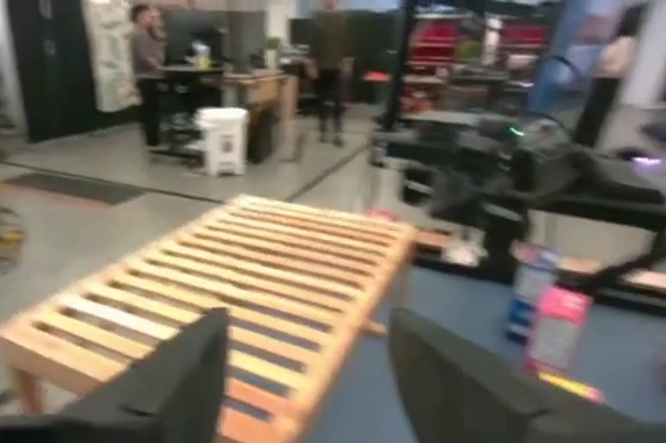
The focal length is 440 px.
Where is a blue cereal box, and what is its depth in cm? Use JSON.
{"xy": [537, 271], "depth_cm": 56.2}
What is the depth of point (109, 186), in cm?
409.8
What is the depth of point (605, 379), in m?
0.55
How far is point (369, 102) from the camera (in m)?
5.94
